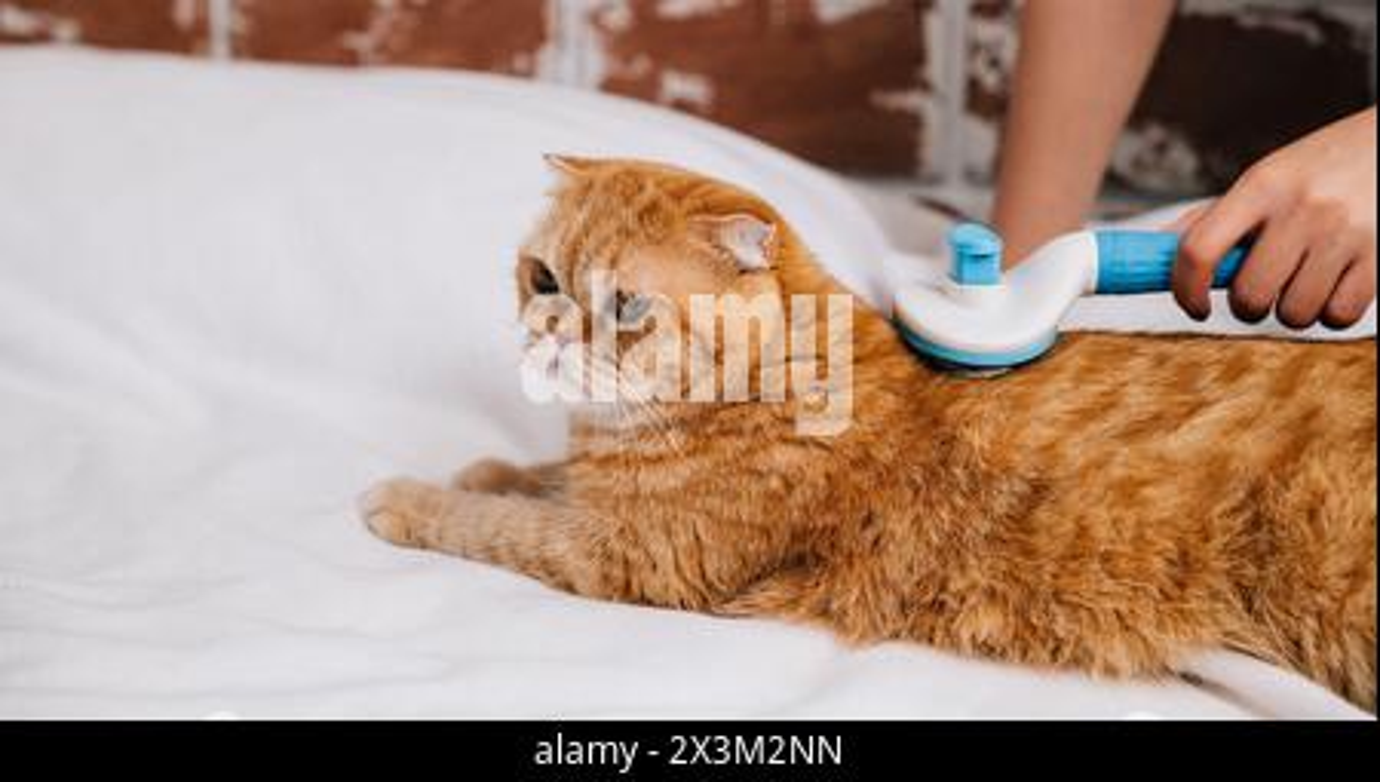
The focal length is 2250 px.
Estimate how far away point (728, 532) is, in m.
1.09
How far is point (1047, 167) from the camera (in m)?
1.36
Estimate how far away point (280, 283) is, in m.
1.38
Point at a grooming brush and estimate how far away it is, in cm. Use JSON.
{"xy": [1028, 292], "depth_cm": 104.5}
